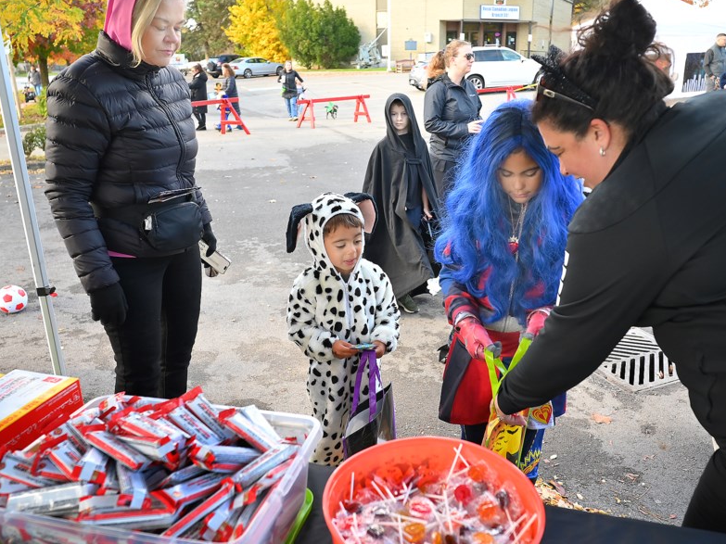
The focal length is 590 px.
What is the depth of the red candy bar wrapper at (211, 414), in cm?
131.0
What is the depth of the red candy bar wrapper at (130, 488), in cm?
110.4
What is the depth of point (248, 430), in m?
1.271
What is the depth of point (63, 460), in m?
1.186
